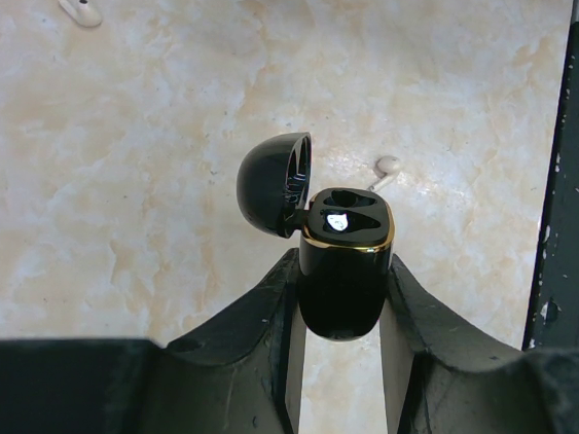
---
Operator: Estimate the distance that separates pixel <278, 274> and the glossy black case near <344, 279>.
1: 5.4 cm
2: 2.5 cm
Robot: 2
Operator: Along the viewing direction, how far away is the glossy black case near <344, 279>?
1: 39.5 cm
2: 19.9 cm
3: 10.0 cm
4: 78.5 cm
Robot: 3
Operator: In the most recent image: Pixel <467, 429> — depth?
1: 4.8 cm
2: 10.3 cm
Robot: 1
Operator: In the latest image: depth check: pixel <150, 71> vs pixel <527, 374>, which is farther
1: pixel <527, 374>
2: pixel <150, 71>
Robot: 2
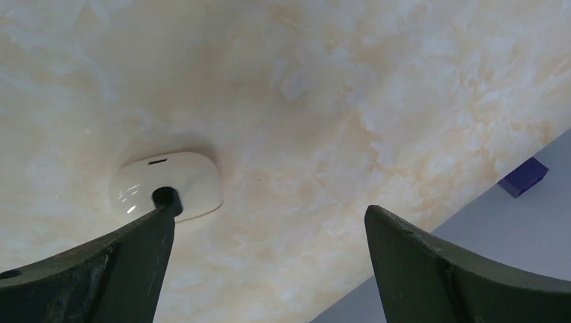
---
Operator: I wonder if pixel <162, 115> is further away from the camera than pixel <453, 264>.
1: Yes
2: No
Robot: 1
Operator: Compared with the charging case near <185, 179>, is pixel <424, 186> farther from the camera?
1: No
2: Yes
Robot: 2
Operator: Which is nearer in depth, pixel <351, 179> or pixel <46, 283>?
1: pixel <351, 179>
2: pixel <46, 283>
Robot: 2
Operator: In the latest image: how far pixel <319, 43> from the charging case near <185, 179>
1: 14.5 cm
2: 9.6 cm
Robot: 2
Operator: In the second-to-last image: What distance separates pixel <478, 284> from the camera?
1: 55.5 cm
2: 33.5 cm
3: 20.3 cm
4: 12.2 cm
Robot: 2
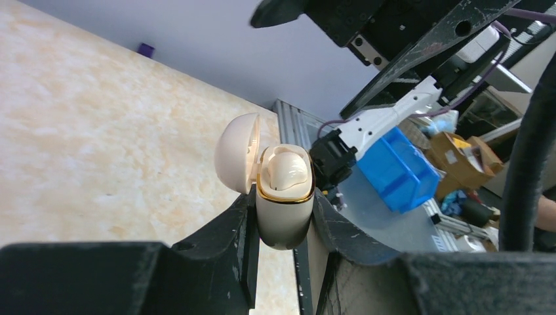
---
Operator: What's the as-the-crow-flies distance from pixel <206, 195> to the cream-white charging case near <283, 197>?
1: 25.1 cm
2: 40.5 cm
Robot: 2
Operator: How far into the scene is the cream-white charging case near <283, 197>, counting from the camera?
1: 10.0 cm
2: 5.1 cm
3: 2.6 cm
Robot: 1
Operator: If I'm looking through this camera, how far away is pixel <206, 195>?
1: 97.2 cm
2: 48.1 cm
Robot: 2
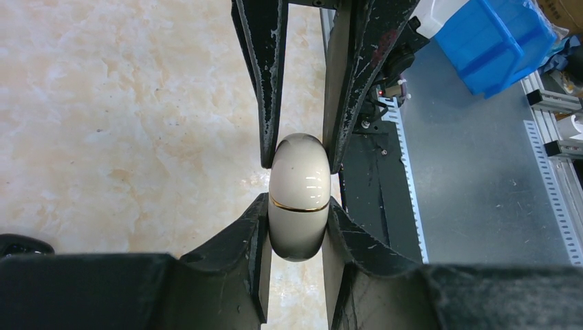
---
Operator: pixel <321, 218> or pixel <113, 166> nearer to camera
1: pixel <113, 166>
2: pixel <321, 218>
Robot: 2
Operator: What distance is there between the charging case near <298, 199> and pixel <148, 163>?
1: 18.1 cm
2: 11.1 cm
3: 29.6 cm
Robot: 3
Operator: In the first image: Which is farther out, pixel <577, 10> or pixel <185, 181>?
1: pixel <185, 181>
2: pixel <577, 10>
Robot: 2
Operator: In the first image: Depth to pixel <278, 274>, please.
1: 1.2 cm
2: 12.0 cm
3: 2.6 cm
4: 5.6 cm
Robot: 2
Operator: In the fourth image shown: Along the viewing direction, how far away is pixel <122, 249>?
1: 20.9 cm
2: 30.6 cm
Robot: 2
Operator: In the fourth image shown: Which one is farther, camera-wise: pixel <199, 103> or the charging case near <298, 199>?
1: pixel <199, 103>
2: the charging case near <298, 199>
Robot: 1
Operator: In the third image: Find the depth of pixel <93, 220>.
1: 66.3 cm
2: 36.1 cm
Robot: 2
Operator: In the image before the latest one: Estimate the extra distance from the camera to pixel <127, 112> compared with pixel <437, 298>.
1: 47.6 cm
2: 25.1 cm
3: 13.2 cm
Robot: 1
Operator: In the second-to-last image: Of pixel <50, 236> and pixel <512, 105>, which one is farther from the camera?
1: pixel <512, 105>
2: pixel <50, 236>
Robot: 1
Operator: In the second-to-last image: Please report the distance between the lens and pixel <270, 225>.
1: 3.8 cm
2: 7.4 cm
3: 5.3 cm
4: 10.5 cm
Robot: 4
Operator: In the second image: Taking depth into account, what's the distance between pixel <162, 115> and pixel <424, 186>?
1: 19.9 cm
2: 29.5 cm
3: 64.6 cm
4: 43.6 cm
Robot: 1
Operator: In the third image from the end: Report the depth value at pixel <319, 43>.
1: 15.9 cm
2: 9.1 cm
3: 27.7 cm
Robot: 1
